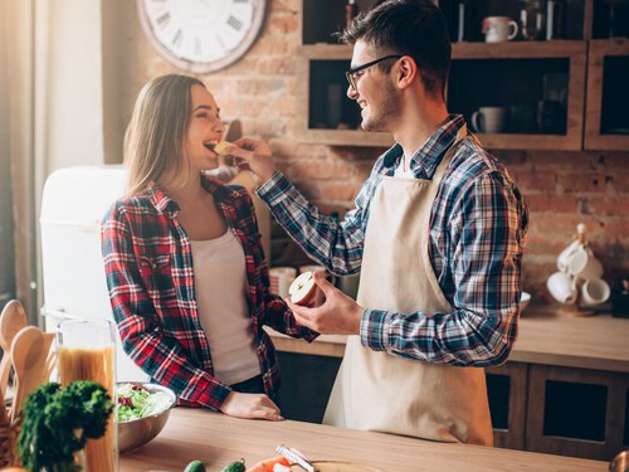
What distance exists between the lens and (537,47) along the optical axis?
266 cm

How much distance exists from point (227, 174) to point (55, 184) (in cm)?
65

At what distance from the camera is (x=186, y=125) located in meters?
1.97

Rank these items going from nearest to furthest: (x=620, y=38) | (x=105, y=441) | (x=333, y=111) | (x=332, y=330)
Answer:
(x=105, y=441) → (x=332, y=330) → (x=620, y=38) → (x=333, y=111)

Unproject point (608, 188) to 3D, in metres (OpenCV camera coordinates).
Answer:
(1.22, -0.20, 2.97)

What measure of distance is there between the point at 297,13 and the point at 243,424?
220 cm

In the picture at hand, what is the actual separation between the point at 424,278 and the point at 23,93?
2430 mm

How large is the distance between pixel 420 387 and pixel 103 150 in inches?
88.4

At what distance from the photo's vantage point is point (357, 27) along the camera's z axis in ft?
5.74

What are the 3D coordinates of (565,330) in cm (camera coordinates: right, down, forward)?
(93, 35, 266)

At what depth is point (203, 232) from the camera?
1964mm

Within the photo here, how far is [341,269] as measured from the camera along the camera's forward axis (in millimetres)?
2000

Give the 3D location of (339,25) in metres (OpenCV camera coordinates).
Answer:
(0.11, -0.91, 3.17)

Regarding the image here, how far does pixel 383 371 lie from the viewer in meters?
1.68

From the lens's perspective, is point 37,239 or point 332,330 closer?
point 332,330

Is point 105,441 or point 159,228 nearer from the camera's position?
point 105,441

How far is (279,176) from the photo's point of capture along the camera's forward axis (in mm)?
2055

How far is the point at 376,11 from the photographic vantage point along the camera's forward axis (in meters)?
1.72

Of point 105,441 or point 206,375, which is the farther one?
point 206,375

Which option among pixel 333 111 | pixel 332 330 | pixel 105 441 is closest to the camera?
pixel 105 441

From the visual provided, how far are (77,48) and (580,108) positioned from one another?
223cm

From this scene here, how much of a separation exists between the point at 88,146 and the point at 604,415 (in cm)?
245

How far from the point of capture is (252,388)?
193cm
